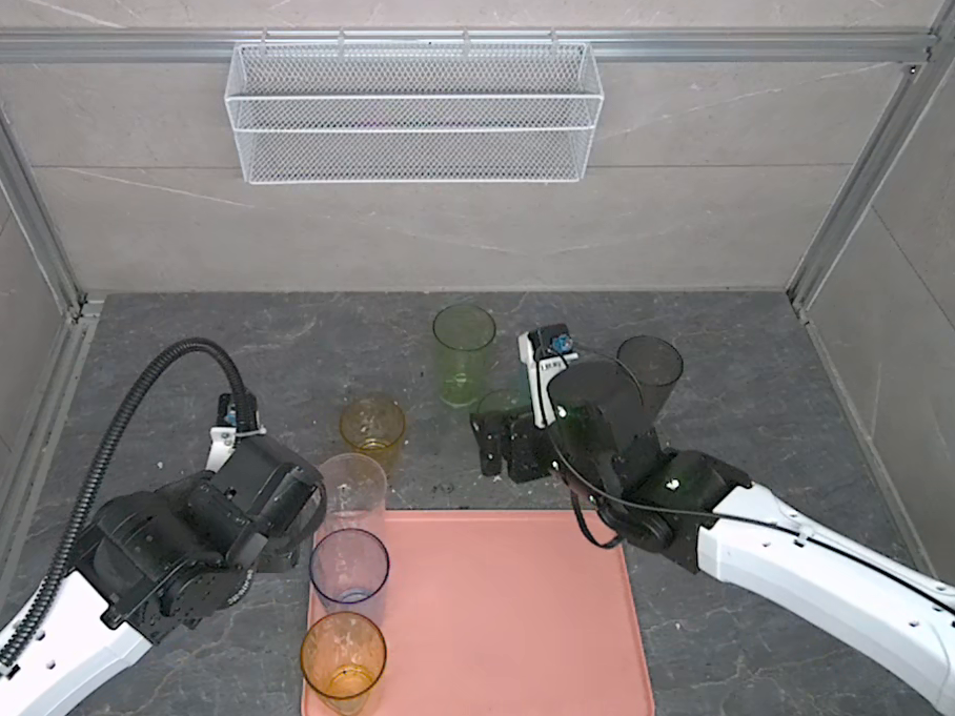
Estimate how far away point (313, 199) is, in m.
1.125
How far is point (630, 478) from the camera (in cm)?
60.8
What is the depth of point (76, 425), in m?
1.082
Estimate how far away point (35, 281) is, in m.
1.193
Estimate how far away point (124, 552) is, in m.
0.463
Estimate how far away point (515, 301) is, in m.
1.241
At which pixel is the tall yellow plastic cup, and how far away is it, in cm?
(345, 661), 83.7 cm
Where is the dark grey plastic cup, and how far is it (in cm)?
(649, 375), 94.2 cm
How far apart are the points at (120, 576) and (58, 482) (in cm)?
63.7
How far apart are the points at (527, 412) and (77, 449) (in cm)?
67.3
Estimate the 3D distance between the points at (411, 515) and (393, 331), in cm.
31.9
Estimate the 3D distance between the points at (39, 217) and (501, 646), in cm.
87.5
